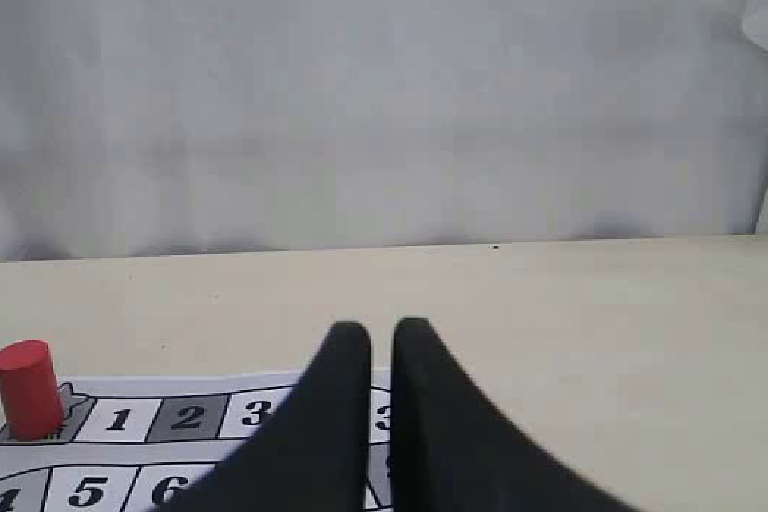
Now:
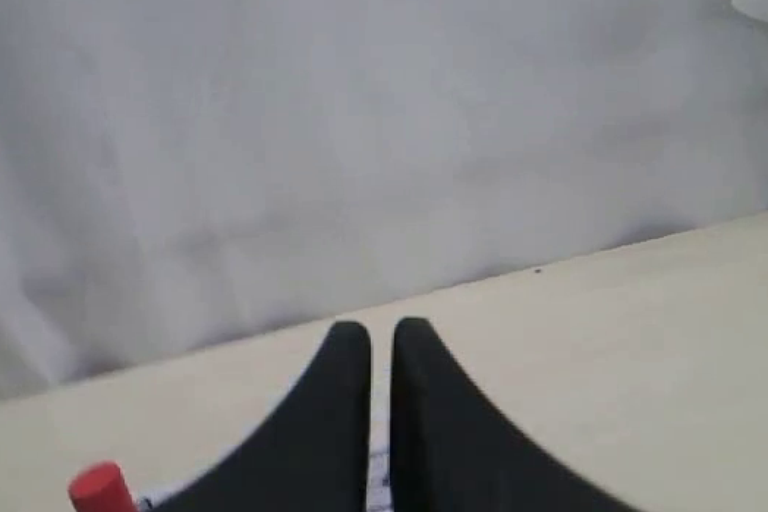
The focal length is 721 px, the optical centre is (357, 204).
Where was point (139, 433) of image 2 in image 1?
[71, 323]
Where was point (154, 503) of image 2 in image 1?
[76, 390]
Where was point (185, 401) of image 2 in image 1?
[122, 301]
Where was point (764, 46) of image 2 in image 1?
[761, 75]
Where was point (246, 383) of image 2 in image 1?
[188, 297]
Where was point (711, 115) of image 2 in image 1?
[694, 132]
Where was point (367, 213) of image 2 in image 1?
[341, 155]
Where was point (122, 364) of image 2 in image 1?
[63, 253]
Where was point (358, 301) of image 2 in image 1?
[311, 242]
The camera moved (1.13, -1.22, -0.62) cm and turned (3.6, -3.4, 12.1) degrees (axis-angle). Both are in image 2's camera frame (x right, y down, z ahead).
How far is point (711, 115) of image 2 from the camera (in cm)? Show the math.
Same point in image 1: (694, 132)
Lens distortion: small
Without the rotation = (694, 132) rotated by (-3.6, 3.4, -12.1) degrees = (726, 101)
Shift in x = 726 - 711 = 15 px
Pixels from centre = 726 - 357 = 369 px
Depth = (focal length * move right - pixels from centre * move ahead) / shift = (721 * 1.13 - 369 * (-0.62)) / 15 = (814.73 - (-228.78)) / 15 = 1043.51 / 15 = 69.6 cm
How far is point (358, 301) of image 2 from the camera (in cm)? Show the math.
Same point in image 1: (311, 242)
Lens distortion: small
Without the rotation = (311, 242) rotated by (-3.6, 3.4, -12.1) degrees = (367, 292)
Shift in x = 367 - 358 = 9 px, too small to triangulate
Depth by eye ~ 73.2 cm
